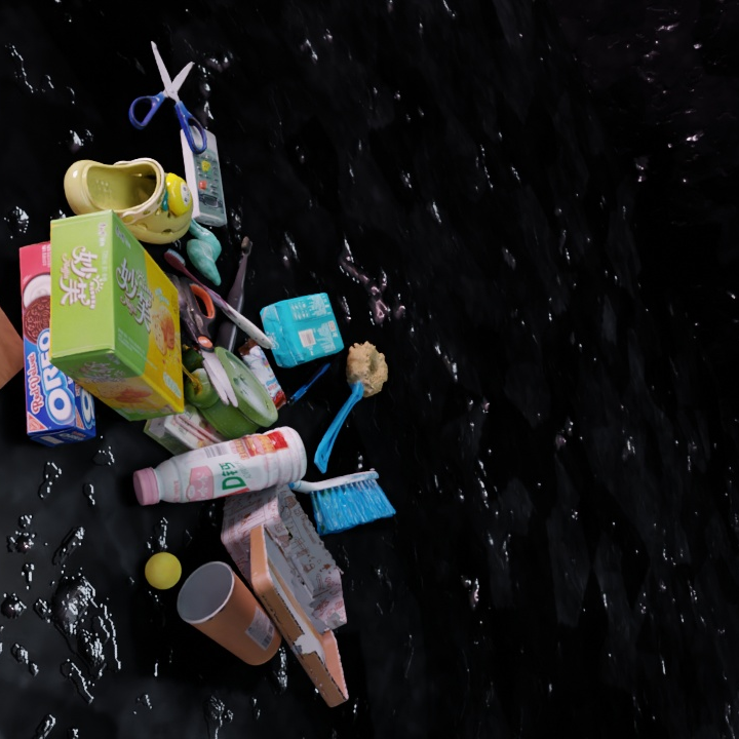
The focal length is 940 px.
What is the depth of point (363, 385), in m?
1.383
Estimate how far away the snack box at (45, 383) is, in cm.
98.5
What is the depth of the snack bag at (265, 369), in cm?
127.2
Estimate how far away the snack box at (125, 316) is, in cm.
99.5
